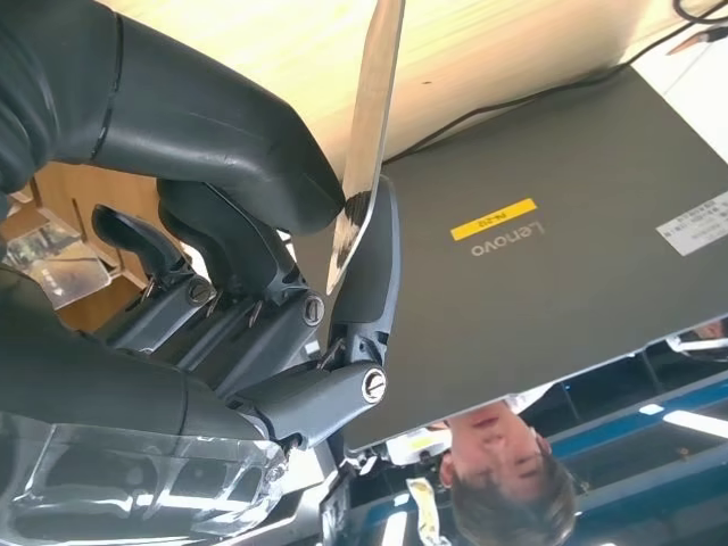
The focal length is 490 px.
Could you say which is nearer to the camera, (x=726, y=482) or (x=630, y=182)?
(x=630, y=182)

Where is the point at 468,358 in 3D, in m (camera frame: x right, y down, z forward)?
(0.077, 0.064, 0.370)

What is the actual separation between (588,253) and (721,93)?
0.277m

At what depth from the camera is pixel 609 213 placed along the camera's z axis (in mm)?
392

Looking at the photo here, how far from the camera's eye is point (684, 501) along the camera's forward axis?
3.457m

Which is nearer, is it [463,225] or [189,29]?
[189,29]

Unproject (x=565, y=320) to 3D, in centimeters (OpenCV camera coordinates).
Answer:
(14.7, 3.5, 36.4)

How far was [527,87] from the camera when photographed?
43.7 cm

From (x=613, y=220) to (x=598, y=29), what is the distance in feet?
0.495

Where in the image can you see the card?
(370, 126)

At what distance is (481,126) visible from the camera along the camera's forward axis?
46.3 cm

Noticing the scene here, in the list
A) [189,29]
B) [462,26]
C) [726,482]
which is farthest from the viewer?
[726,482]

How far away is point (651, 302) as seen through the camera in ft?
1.162

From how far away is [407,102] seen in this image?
39.5cm

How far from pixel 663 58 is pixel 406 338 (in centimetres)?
36.4

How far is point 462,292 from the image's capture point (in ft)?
1.298

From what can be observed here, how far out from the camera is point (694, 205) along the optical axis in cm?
37.7

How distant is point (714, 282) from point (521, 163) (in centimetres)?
17.1
